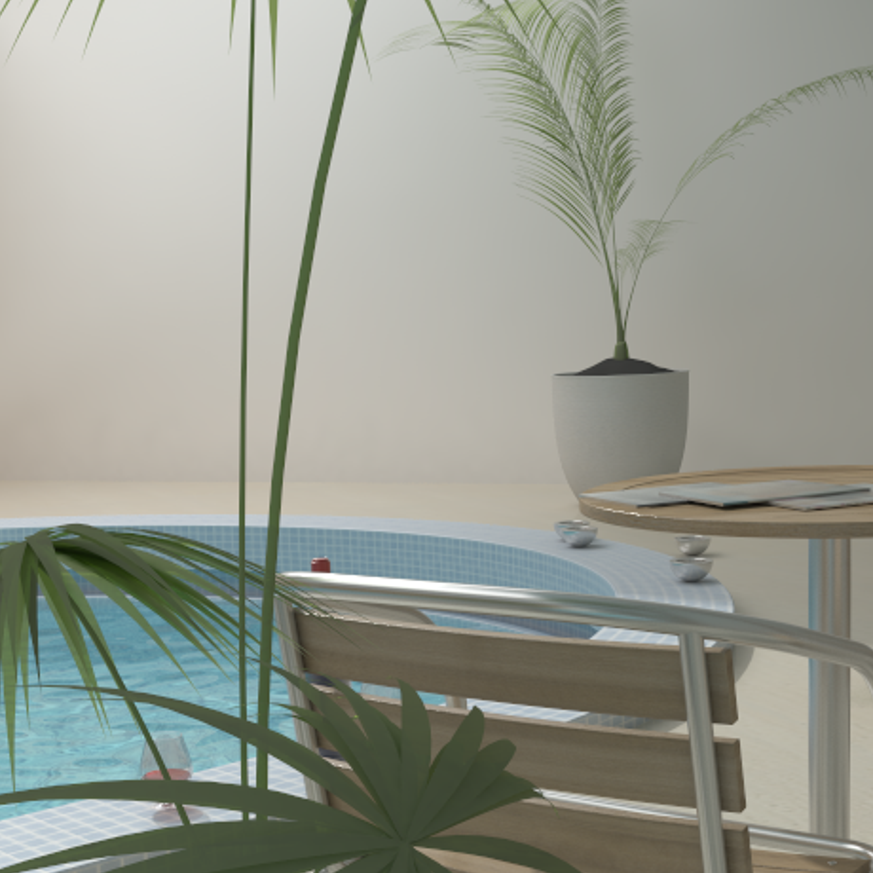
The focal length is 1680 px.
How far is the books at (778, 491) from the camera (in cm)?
232.2
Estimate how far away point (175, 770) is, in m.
3.151
